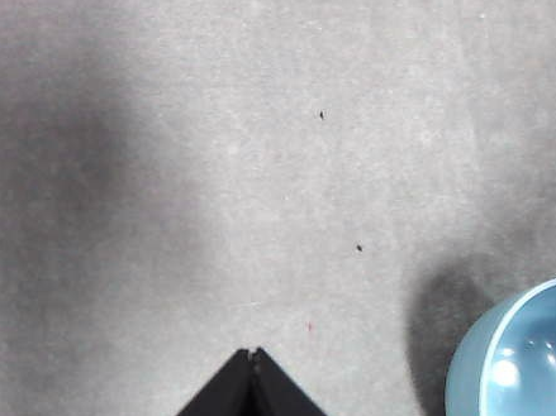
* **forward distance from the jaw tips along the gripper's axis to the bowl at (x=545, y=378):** 16.3 cm
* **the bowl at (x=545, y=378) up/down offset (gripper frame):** down by 10.3 cm
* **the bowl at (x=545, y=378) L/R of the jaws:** right
